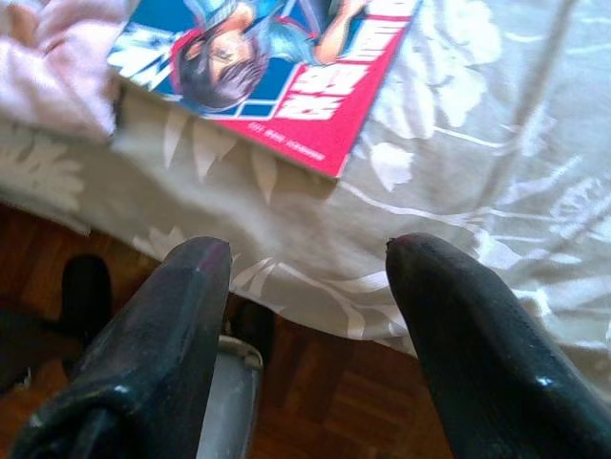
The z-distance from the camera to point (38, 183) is 274 mm.
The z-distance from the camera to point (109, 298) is 689 mm.
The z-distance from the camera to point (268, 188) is 240 mm.
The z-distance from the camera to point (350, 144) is 222 mm.
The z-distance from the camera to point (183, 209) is 260 mm.
